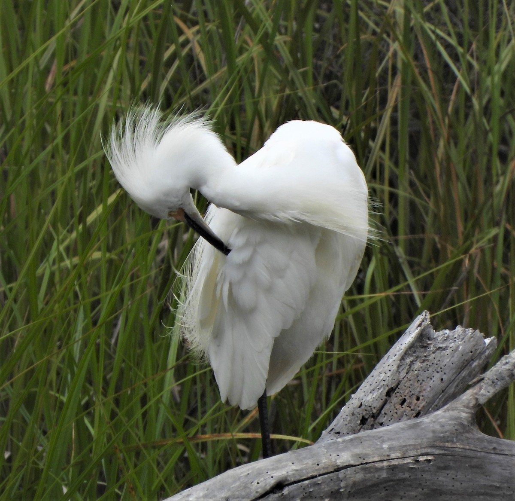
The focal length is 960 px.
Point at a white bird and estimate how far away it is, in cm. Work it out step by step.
Pixel: (258, 238)
Edges: (196, 117), (302, 362)
Size in the image = √((302 - 196)² + (362 - 117)²) = 267 px
Actual size ≈ 32.0 cm
Depth = focal length × actual size / size in the image = 960 × 32.0 / 267 = 115.1 cm
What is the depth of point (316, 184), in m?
1.09
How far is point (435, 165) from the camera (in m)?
1.36
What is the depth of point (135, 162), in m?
1.05
